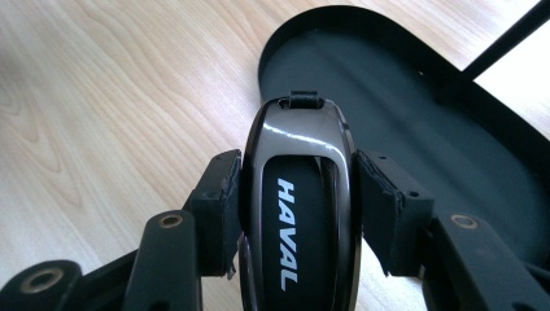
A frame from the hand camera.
the point at (x=127, y=252) range from camera (mm) = 228
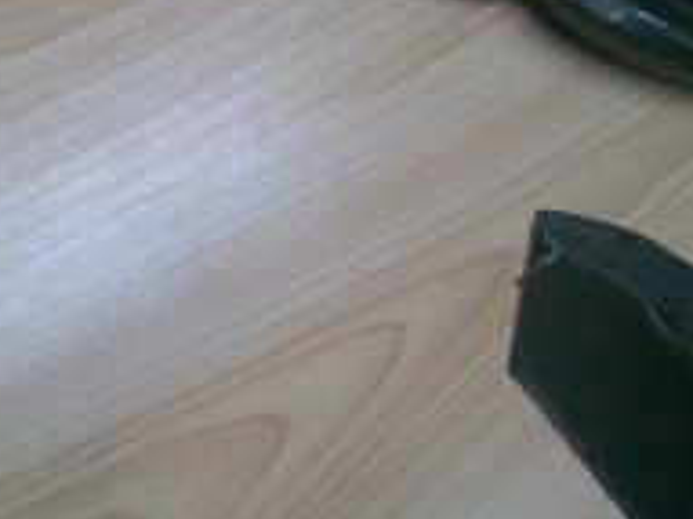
the point at (x=342, y=234) range from camera (mm) = 191
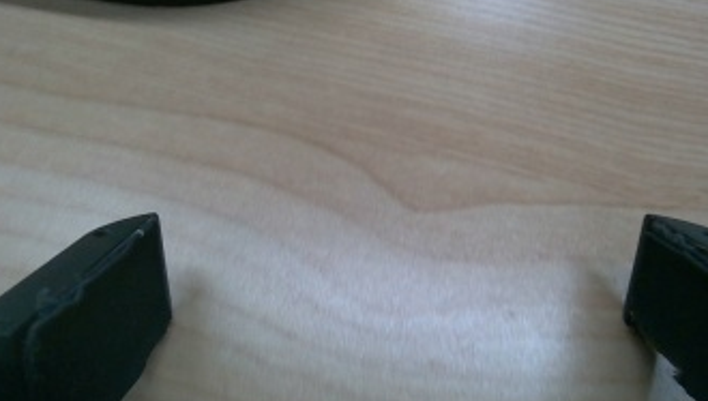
the point at (x=430, y=339) range from camera (mm) = 95
